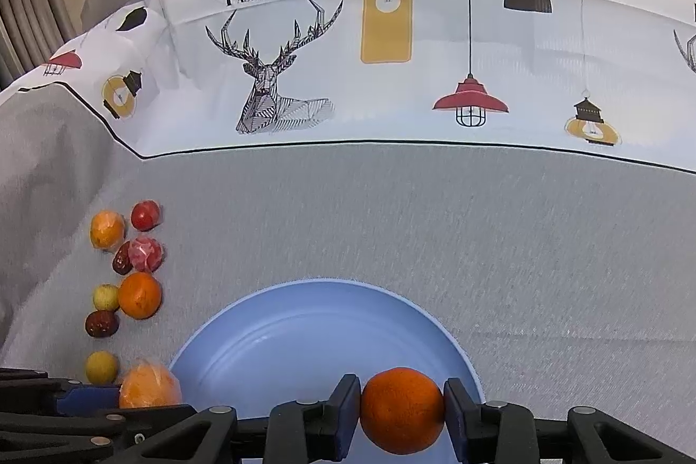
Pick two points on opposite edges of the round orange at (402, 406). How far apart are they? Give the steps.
Actual span: about 3.2 cm
Endpoints: (402, 367), (402, 454)
Apparent span = 454 - 367 = 87 px
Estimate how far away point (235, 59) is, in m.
0.43
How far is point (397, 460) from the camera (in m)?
0.20
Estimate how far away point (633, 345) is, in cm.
23.5
